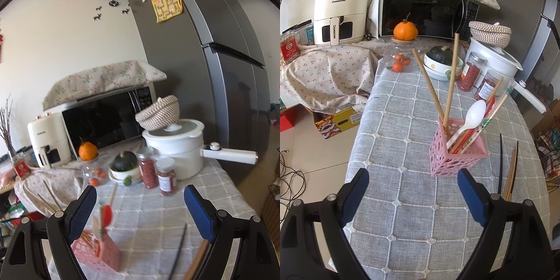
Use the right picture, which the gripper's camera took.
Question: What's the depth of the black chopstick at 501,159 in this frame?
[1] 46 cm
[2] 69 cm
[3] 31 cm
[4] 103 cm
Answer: 3

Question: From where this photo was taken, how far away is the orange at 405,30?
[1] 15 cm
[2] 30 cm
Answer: 2

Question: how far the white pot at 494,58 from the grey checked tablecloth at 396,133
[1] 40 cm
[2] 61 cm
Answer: 1

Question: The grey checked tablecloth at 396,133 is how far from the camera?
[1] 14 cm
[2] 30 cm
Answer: 2

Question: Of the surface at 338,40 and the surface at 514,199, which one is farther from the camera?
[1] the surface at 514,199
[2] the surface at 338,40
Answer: 2

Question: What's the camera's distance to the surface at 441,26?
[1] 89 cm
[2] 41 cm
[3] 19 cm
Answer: 2

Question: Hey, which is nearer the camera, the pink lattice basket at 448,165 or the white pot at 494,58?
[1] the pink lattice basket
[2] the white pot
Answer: 1

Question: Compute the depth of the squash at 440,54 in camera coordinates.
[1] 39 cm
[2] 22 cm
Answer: 1

